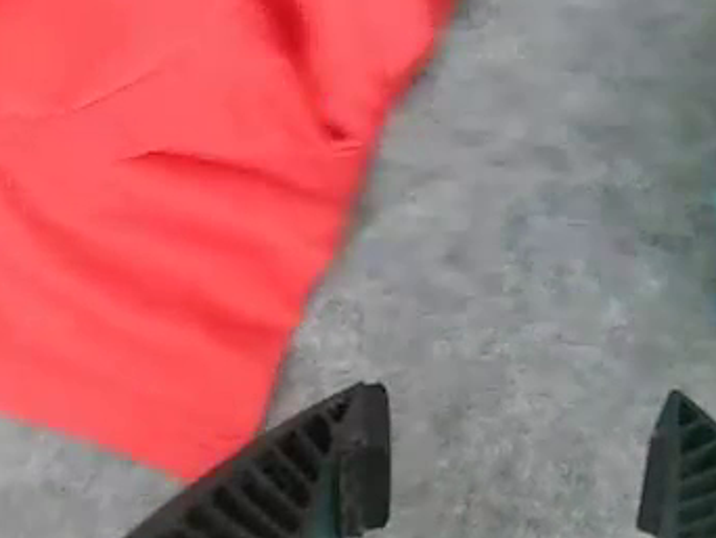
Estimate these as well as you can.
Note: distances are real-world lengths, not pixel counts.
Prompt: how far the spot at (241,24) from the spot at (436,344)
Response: 9.8 centimetres

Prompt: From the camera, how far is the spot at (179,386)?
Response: 25.3 centimetres

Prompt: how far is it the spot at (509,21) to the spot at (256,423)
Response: 12.4 centimetres

